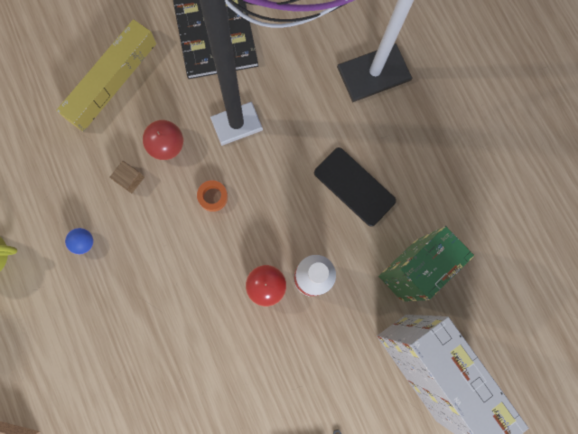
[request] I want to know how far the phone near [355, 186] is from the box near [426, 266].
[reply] I'd say 9.1 inches.
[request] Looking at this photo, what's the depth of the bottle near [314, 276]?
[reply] Maybe 30.2 inches.
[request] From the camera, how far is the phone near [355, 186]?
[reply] Roughly 36.6 inches.
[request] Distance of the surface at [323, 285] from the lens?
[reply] 31.1 inches from the camera.
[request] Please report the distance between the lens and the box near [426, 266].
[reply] That's 29.6 inches.
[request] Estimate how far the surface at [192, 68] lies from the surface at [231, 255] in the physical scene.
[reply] approx 13.7 inches
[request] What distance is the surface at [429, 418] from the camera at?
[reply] 34.4 inches, roughly.
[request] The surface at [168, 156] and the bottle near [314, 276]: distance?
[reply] Straight line: 13.2 inches.
